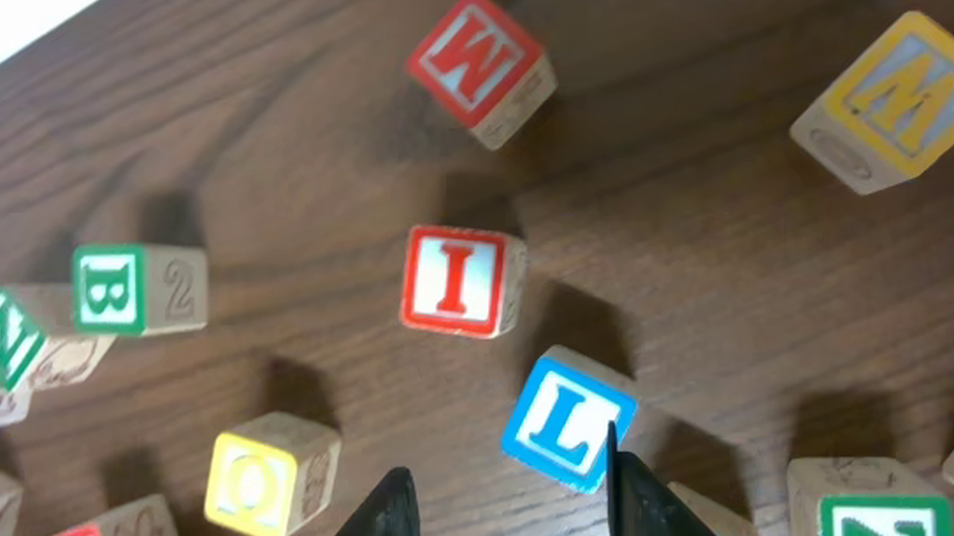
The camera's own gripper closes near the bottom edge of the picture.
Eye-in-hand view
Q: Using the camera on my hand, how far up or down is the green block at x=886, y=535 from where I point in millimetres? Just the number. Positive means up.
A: -41
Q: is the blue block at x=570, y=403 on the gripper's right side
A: Yep.
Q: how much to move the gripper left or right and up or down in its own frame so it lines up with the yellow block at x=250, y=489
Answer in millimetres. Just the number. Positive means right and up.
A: -80, -59
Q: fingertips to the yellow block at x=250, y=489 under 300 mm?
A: Yep.
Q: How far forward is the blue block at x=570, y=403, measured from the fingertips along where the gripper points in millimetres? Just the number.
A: 60
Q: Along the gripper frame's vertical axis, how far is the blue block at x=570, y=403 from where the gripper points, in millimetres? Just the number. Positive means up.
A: -20
